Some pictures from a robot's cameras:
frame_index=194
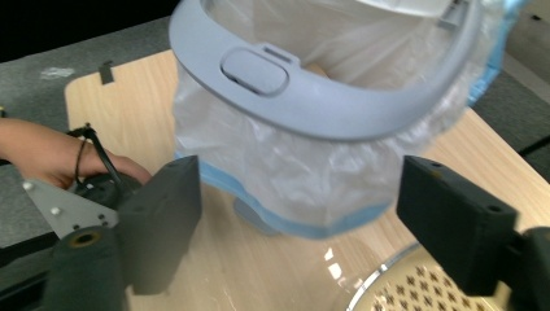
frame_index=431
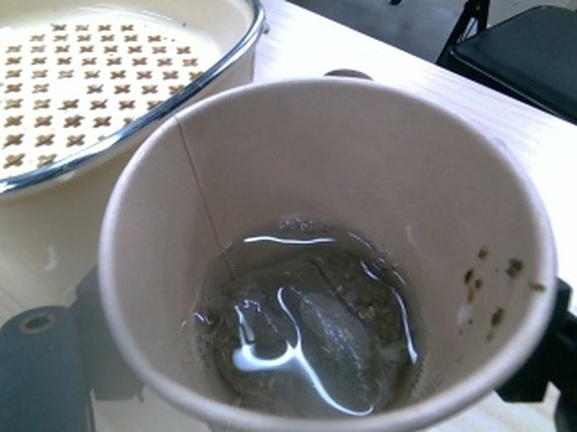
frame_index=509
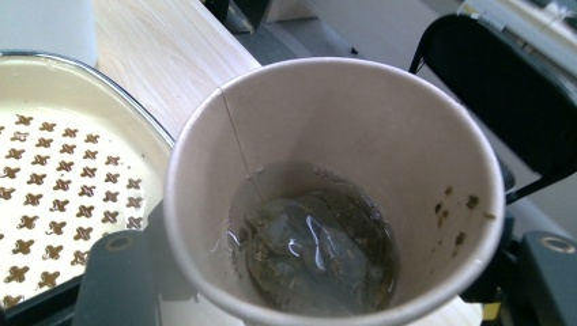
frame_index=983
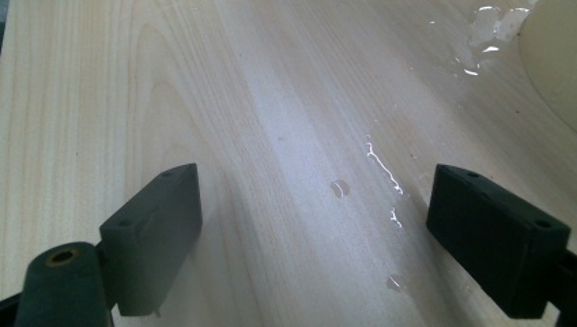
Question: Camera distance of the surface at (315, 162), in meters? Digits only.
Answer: 0.11

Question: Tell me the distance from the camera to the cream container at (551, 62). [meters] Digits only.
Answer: 0.13

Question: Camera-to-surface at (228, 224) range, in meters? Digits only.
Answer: 0.10

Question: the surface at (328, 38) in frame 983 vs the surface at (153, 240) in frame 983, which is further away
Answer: surface at (328, 38) in frame 983

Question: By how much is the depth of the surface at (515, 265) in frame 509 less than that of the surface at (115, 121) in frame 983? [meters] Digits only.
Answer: 0.06

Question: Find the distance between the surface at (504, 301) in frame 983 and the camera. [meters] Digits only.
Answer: 0.06

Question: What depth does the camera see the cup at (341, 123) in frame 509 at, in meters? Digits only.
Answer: 0.12

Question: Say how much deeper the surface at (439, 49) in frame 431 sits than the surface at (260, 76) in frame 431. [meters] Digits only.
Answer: 1.34

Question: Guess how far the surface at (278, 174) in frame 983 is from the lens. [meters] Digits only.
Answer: 0.11

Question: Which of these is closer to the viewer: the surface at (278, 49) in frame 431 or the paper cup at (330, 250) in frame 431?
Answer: paper cup at (330, 250) in frame 431

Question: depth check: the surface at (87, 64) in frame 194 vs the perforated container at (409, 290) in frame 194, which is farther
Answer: surface at (87, 64) in frame 194

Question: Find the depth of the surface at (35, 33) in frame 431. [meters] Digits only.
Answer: 0.18

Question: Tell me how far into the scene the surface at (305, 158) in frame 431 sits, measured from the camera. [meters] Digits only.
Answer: 0.12

